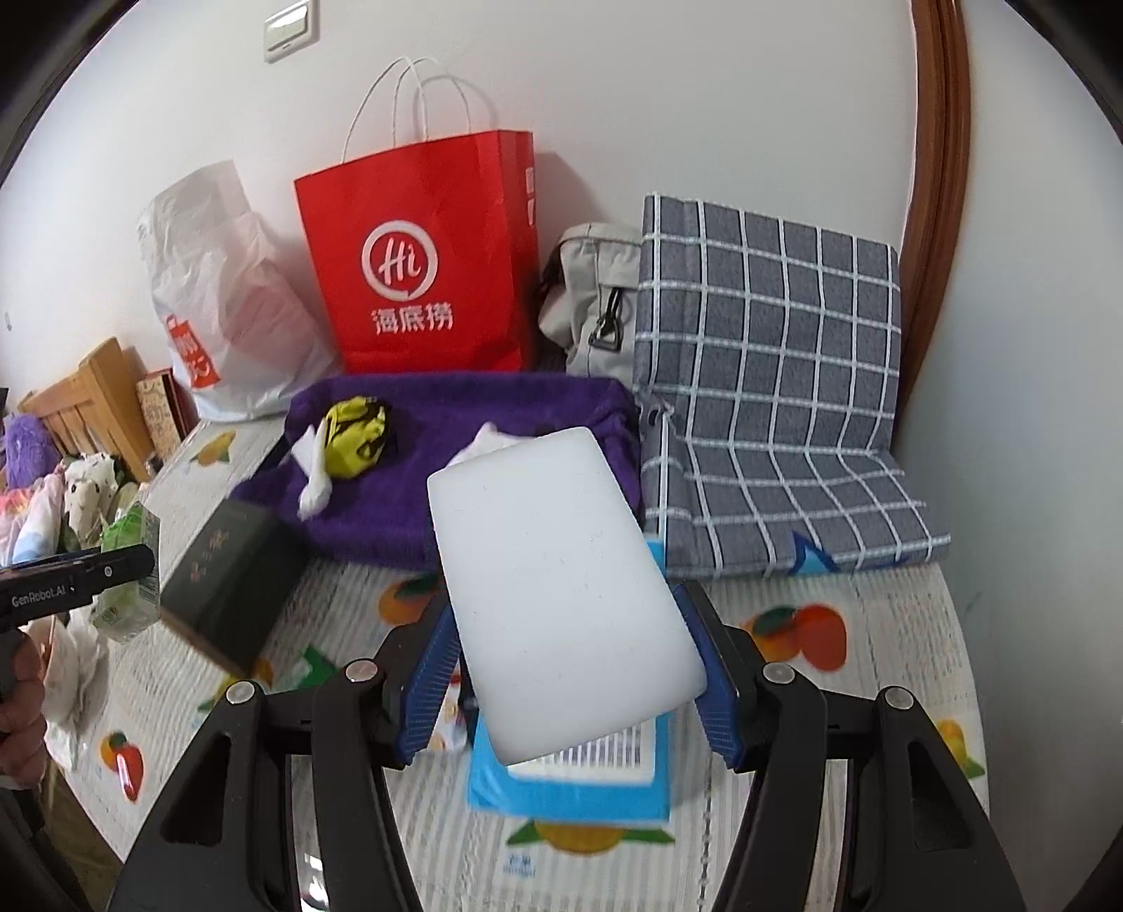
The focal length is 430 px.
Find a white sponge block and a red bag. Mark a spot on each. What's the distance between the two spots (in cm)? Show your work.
White sponge block: at (575, 638), depth ≈ 9.2 cm
Red bag: at (422, 236), depth ≈ 34.3 cm
Difference in the image plane ≈ 29.7 cm
Depth difference = 34.3 − 9.2 = 25.1 cm
Distance = √(difference in the image plane² + depth difference²) = √(29.7² + 25.1²) = 38.9 cm
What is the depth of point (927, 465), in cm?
42.9
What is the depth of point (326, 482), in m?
0.324
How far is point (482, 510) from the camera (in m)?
0.116
